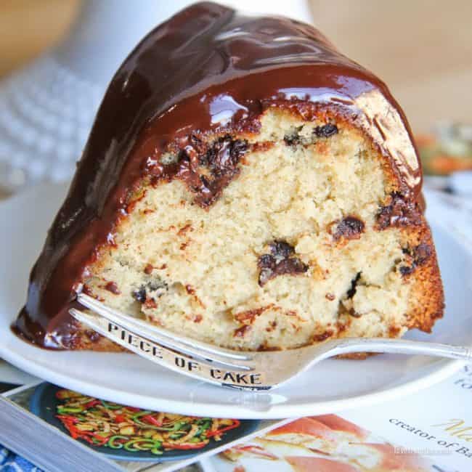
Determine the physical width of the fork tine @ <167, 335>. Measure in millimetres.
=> 3 mm
